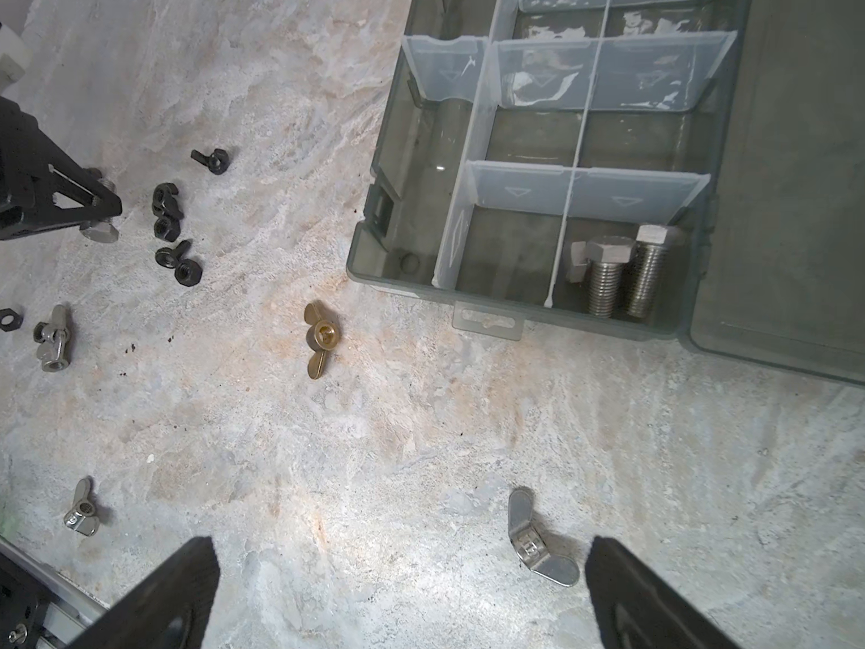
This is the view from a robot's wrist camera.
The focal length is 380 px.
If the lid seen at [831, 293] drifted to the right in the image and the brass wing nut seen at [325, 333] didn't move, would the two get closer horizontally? no
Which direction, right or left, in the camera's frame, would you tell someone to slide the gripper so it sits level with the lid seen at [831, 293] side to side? right
